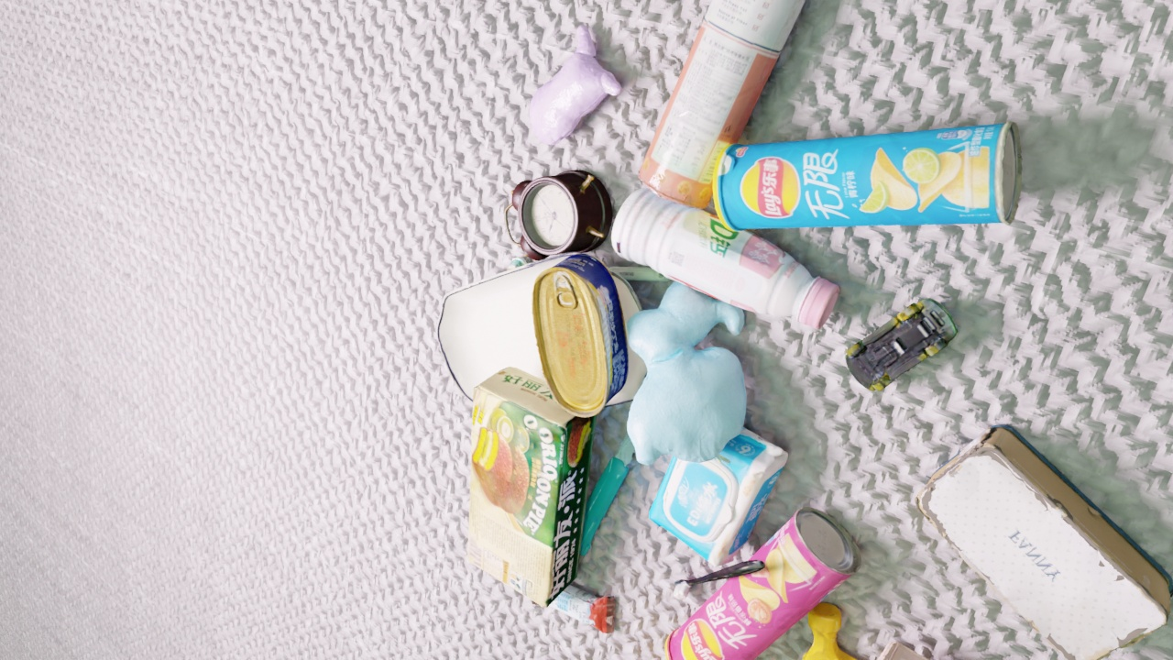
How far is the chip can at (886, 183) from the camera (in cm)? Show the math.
Opposite edges: (713, 185), (1021, 171)
Real size across the line of sight: about 23.0 cm
Size in the image = sqrt((1021 - 713)^2 + (185 - 171)^2) = 308 px
Focal length: about 840 px
Distance from the camera = focal length * real size / size in the image = 840 * 23.0 / 308 = 62.7 cm
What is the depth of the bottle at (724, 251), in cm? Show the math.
Opposite edges: (616, 212), (833, 308)
Real size across the line of sight: about 20.5 cm
Size in the image = sqrt((833 - 616)^2 + (308 - 212)^2) = 237 px
Distance from the camera = focal length * real size / size in the image = 840 * 20.5 / 237 = 72.7 cm
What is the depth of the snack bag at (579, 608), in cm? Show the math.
Opposite edges: (552, 601), (612, 631)
Real size across the line of sight: about 7.5 cm
Size in the image = sqrt((612 - 552)^2 + (631 - 601)^2) = 67 px
Distance from the camera = focal length * real size / size in the image = 840 * 7.5 / 67 = 94.0 cm
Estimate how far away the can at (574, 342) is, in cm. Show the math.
Opposite edges: (567, 256), (594, 412)
Real size across the line of sight: about 14.7 cm
Size in the image = sqrt((594 - 567)^2 + (412 - 256)^2) = 158 px
Distance from the camera = focal length * real size / size in the image = 840 * 14.7 / 158 = 78.2 cm
